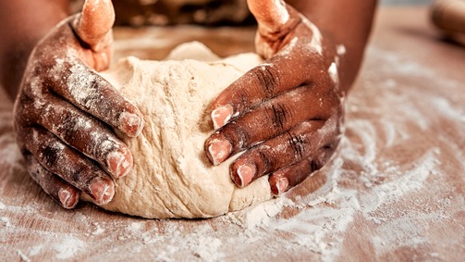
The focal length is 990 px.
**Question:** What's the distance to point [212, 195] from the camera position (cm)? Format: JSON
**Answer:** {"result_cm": 85.2}

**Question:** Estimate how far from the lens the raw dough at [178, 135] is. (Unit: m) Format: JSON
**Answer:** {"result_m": 0.870}

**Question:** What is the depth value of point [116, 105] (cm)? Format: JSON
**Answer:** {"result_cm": 84.4}

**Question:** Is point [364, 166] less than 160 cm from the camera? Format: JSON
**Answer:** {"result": true}

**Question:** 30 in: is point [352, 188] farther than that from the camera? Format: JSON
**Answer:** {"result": true}

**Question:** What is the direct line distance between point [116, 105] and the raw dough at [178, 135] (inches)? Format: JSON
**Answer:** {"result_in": 2.6}

